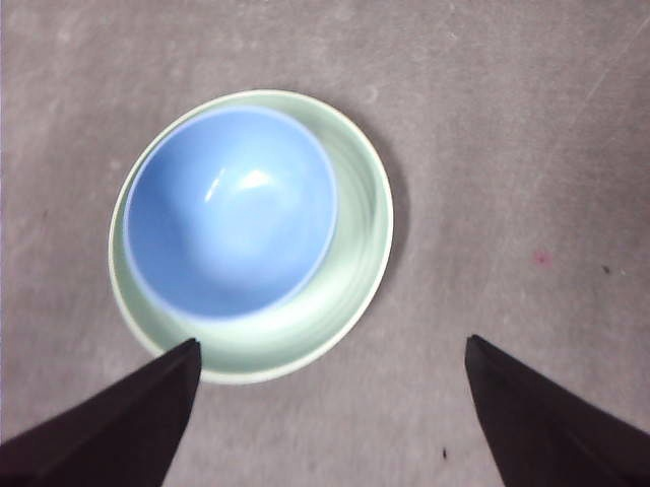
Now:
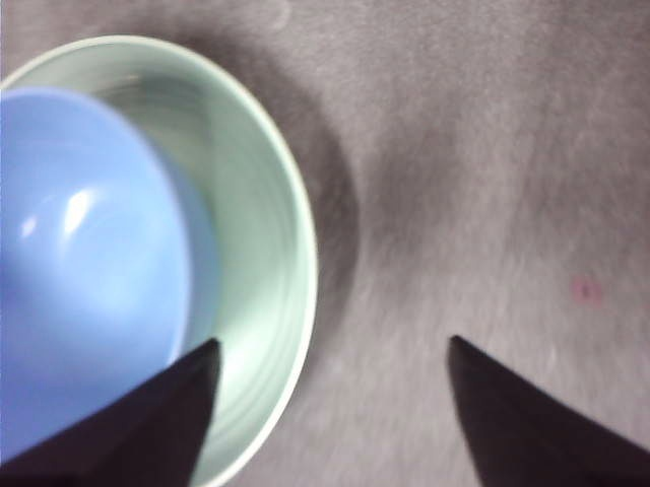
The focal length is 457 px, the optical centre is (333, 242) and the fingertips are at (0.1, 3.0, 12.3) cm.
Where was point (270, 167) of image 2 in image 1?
[359, 174]
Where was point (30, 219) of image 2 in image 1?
[215, 181]
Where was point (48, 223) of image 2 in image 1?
[220, 188]
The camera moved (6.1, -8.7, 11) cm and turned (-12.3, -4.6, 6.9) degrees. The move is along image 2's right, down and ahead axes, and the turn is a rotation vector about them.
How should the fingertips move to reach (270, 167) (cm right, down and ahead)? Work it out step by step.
Match in image 1: (359, 174)
Lens distortion: small
With the camera's turn undone = (359, 174) rotated by (12.3, 4.6, -6.9) degrees = (384, 63)
Disparity in x = 384 − 270 = 114 px
Pixels from centre = 384 − 333 = 51 px
Depth = (focal length × move right − pixels from centre × move ahead) / disparity = (457 × 6.1 − 51 × 11) / 114 = (2787.7 − 561) / 114 = 2226.7 / 114 = 19.5 cm
Right of the camera = (x − centre x) × depth / focal length = (270 − 333) × 19.5 / 457 = -2.7 cm
Down from the camera = (y − centre y) × depth / focal length = (167 − 242) × 19.5 / 457 = -3.2 cm
Offset = (right, down, depth) − fingertips = (-2.7, -3.2, 19.5) − (0.1, 3.0, 12.3) = (-2.8, -6.2, 7.2) cm
Is that point where the fingertips would close? no
